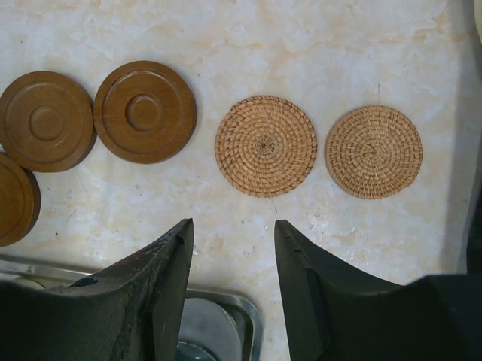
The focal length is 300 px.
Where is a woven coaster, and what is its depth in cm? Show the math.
Location: (265, 147)
Opposite edges: (217, 130), (313, 162)
Size in the image = √((313 − 217)² + (162 − 130)²) = 101 px
Real size ≈ 10.6 cm
Distance from the camera = focal length × real size ÷ size in the image = 300 × 10.6 ÷ 101 = 31.5 cm
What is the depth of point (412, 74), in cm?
30.6
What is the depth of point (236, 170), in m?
0.313
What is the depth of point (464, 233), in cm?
30.8
